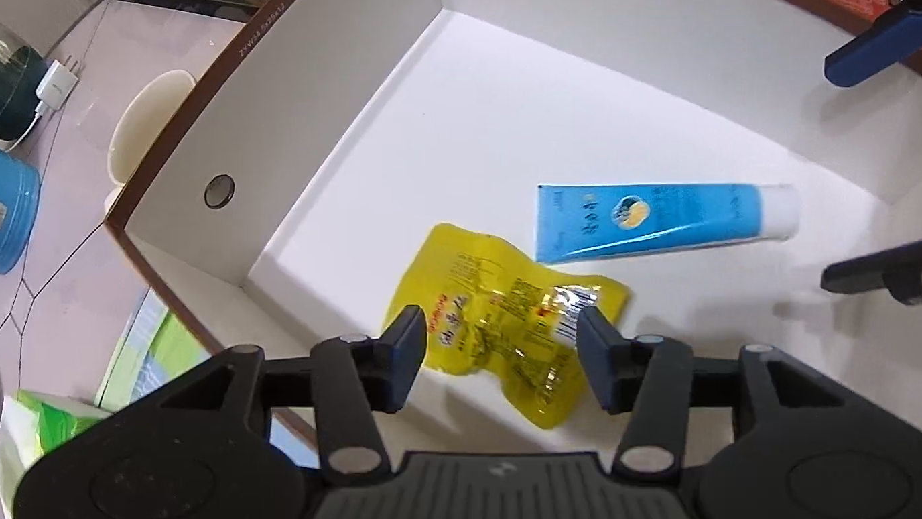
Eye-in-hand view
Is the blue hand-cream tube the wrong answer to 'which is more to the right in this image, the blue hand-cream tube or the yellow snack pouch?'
No.

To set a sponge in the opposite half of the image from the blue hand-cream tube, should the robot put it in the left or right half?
Left.

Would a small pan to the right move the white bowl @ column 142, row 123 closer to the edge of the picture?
Yes.

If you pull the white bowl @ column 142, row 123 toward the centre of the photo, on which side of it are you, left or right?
Right.

